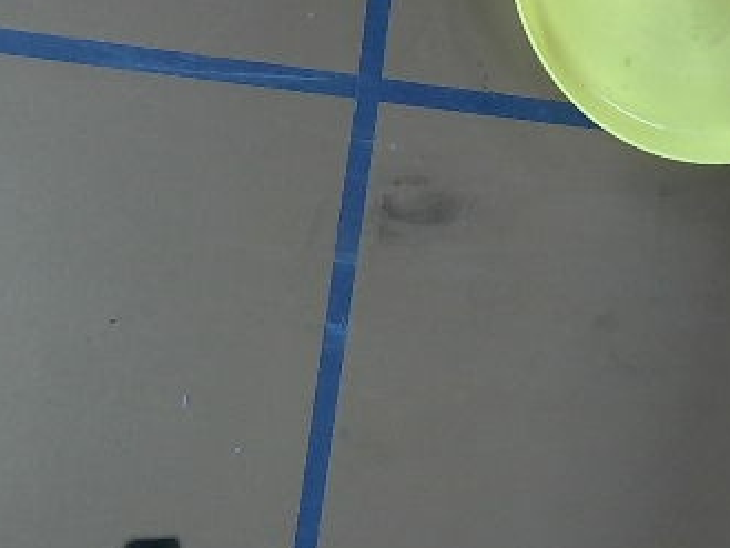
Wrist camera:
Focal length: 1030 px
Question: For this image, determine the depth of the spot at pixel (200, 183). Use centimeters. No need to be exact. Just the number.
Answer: 42

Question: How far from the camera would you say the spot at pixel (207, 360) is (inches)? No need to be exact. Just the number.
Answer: 17

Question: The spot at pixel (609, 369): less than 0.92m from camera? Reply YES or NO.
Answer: YES.

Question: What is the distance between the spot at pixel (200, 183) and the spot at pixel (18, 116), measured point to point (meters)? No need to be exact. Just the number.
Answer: 0.08

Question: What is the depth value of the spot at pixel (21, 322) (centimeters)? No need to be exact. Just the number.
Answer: 43

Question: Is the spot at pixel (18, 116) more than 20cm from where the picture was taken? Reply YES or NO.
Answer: YES.

